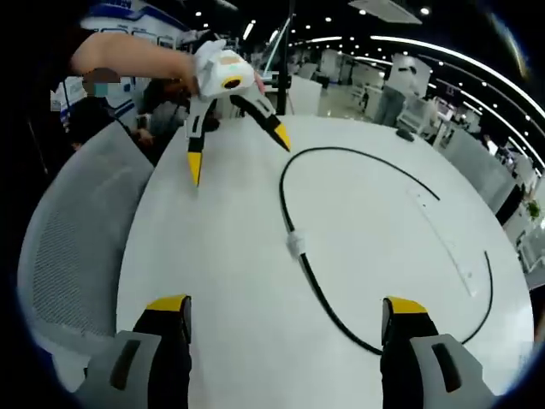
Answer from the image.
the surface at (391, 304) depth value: 3.0 inches
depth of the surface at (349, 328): 6.1 inches
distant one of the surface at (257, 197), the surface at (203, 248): the surface at (257, 197)
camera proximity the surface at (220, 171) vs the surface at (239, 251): the surface at (239, 251)
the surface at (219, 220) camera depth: 10.2 inches
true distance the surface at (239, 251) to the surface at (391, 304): 7.3 inches
